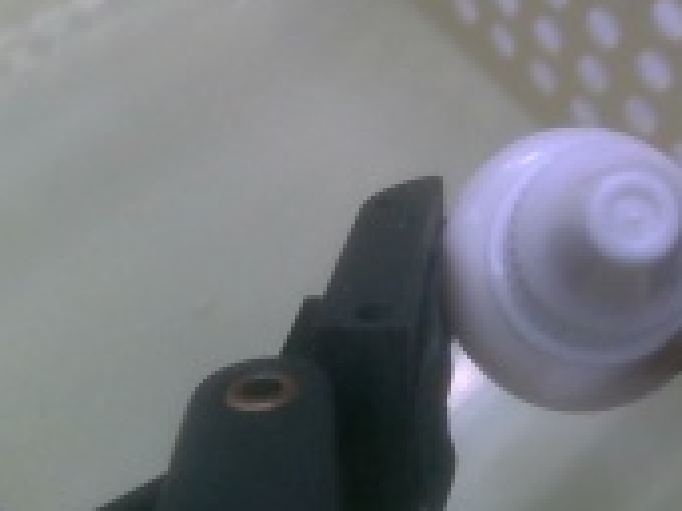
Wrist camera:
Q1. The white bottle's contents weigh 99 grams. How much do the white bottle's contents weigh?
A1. The white bottle's contents weigh 99 grams.

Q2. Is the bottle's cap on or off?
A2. The cap appears to be on.

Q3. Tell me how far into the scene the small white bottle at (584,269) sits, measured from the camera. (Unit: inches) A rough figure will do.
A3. 3 in

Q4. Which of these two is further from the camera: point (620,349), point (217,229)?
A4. point (217,229)

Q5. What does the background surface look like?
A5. It is a pale, plain surface with a spotted patterned area in the top right corner.

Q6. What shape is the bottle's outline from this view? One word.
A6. Round

